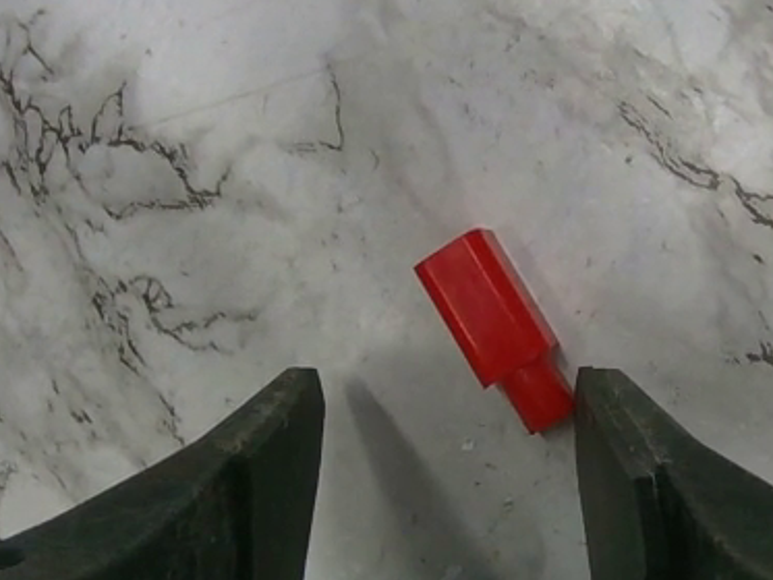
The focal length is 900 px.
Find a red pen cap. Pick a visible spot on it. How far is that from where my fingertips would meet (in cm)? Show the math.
Where the fingertips would meet: pixel (450, 386), depth ≈ 14.9 cm
Red pen cap: pixel (500, 330), depth ≈ 15.0 cm
Ahead = object depth - fingertip depth = 15.0 - 14.9 = 0.1 cm
Right of the fingertips ≈ 0.8 cm
Down from the fingertips ≈ -0.9 cm
Straight-line distance = sqrt(ahead^2 + right^2 + down^2) = sqrt(0.1^2 + 0.8^2 + (-0.9)^2) = 1.2 cm
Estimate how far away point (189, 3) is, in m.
0.170
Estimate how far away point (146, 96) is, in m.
0.172
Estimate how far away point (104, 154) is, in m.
0.175
